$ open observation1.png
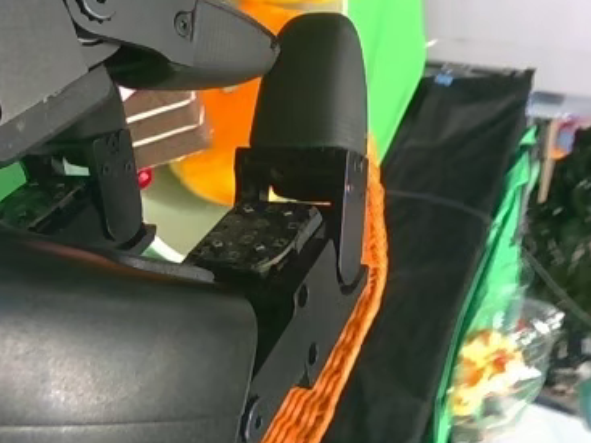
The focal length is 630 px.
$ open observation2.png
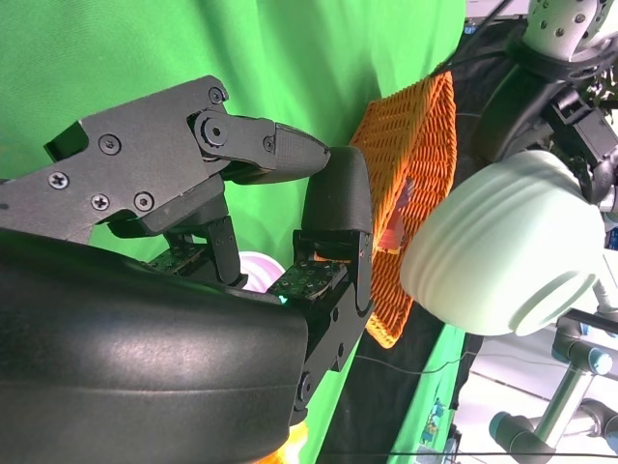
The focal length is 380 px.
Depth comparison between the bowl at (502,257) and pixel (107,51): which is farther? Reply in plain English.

It would be the bowl at (502,257).

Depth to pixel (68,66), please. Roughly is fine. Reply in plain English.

The depth is 16 cm.

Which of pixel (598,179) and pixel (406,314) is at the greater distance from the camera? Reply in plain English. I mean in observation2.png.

Pixel (406,314) is deeper.

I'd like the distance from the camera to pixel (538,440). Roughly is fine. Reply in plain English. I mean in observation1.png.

It's about 185 cm away.

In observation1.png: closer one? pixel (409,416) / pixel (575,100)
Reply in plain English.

Pixel (409,416), I think.

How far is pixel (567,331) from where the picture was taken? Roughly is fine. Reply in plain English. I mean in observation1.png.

Looks like 119 cm.

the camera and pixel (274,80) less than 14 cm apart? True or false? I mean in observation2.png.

false

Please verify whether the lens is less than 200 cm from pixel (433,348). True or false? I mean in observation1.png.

true

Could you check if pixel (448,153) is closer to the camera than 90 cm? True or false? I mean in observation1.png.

false

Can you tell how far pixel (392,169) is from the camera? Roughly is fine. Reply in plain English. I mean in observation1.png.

Close to 118 cm.

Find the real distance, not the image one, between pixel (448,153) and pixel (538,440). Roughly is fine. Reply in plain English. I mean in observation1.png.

Roughly 108 cm.

